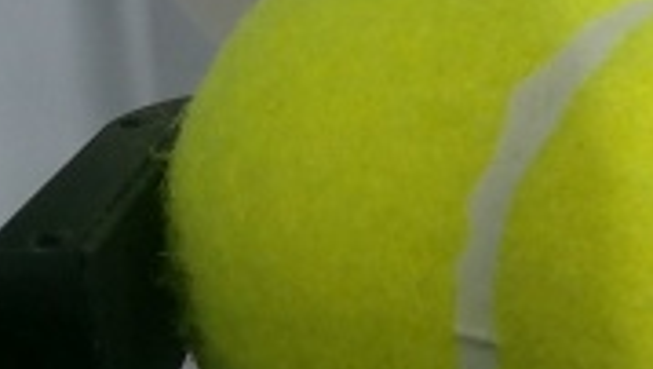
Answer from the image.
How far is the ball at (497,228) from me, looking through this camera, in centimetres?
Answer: 5.8 cm.
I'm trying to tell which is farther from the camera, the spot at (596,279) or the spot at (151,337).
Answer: The spot at (151,337).
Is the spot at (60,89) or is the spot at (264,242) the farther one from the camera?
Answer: The spot at (60,89).
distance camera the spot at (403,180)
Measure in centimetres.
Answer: 6.0 cm.
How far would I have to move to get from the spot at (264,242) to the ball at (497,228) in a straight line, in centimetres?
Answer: 1.9 cm.
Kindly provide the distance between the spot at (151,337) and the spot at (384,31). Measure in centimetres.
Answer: 3.9 cm.
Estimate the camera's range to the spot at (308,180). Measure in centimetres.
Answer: 6.3 cm.
